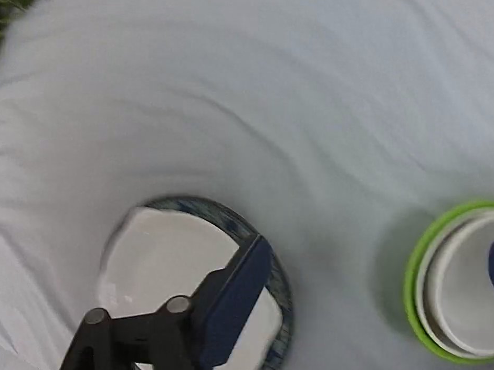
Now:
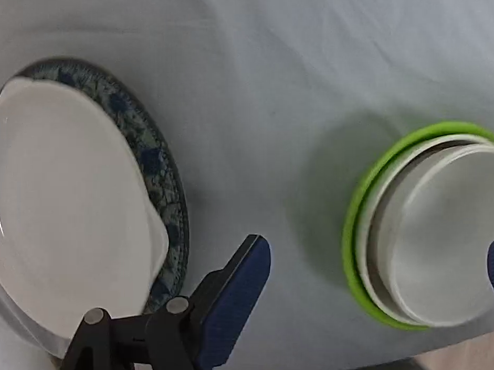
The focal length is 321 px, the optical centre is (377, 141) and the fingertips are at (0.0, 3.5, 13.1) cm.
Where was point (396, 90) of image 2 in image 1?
[435, 189]
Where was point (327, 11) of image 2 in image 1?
[371, 142]
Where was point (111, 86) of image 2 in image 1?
[224, 214]
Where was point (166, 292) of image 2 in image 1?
[276, 356]
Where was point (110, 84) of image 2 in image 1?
[223, 212]
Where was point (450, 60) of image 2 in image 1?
[474, 155]
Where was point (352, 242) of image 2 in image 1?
[412, 300]
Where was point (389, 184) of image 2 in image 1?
[433, 253]
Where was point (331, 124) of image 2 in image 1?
[390, 223]
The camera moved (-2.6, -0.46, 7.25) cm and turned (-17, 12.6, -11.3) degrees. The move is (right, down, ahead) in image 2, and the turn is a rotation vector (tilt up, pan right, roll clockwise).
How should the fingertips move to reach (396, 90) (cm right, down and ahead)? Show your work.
Same point in image 1: (435, 189)
Lens distortion: small
Corrected for the turn = (435, 189) rotated by (17, -12.6, 11.3) degrees = (363, 97)
Shift in x = 363 − 396 = -33 px
Pixels from centre = 363 − 377 = -14 px
Depth = (focal length × move right − pixels from centre × move ahead) / shift = (321 × (-2.6) − (-14) × 7.25) / (-33) = (-834.6 − (-101.5)) / (-33) = -733.1 / (-33) = 22.2 cm
Right of the camera = (x − centre x) × depth / focal length = (396 − 377) × 22.2 / 321 = 1.3 cm
Down from the camera = (y − centre y) × depth / focal length = (90 − 141) × 22.2 / 321 = -3.5 cm
From the fingertips = (right, down, depth) − fingertips = (1.3, -3.5, 22.2) − (0.0, 3.5, 13.1) = (1.3, -7.0, 9.1) cm
Between the fingers? no
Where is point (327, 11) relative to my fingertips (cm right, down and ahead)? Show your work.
Same point in image 1: (371, 142)
Lens distortion: too large to triangulate
Depth ≈ 19.6 cm
Right of the camera ≈ -3.3 cm
Down from the camera ≈ -8.5 cm
From the fingertips = (right, down, depth) − fingertips = (-3.3, -8.5, 19.6) − (0.0, 3.5, 13.1) = (-3.3, -12.0, 6.5) cm
Between the fingers? no
